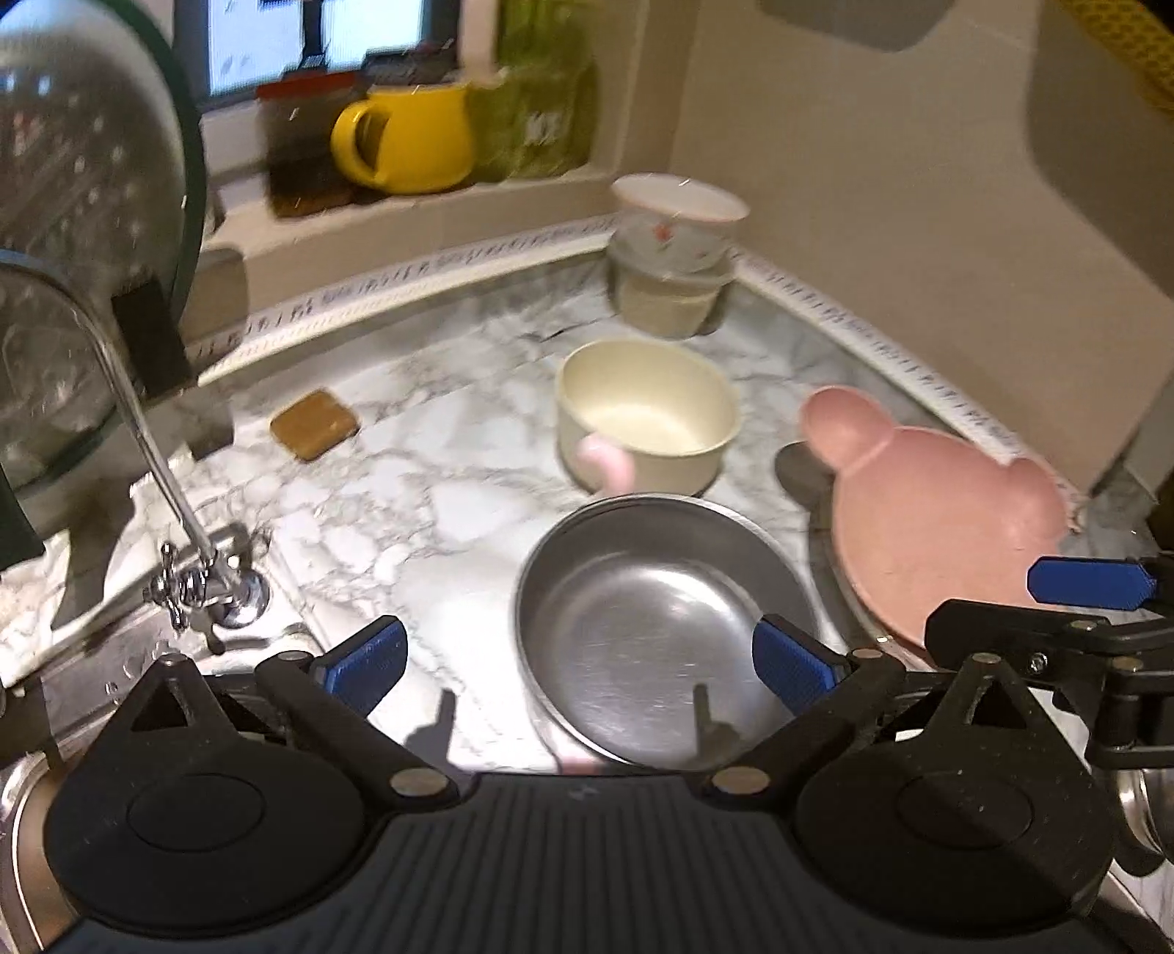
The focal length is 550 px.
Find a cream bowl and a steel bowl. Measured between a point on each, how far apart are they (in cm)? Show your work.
Cream bowl: at (646, 426), depth ≈ 38.2 cm
Steel bowl: at (646, 624), depth ≈ 24.6 cm
Difference across the image ≈ 10.6 cm
Depth difference = 38.2 - 24.6 = 13.6 cm
Total distance = sqrt(difference across the image^2 + depth difference^2) = sqrt(10.6^2 + 13.6^2) = 17.2 cm
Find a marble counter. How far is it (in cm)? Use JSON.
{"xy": [412, 507], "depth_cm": 31.3}
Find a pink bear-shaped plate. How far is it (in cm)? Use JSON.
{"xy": [947, 529], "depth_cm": 31.2}
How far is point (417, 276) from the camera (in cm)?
38.0
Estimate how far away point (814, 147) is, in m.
0.362
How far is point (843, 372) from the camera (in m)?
0.431
